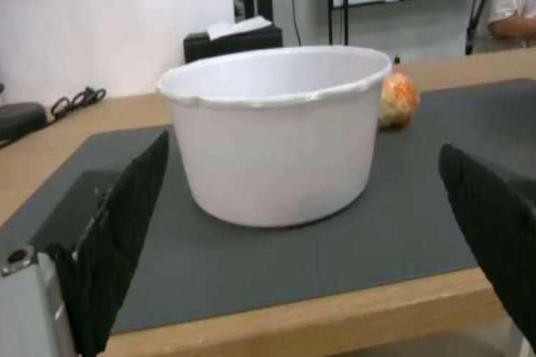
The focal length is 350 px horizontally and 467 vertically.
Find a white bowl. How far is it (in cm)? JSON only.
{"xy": [276, 125], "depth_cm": 26.2}
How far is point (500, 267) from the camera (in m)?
0.098
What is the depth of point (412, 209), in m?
0.322
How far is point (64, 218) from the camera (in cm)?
8.5
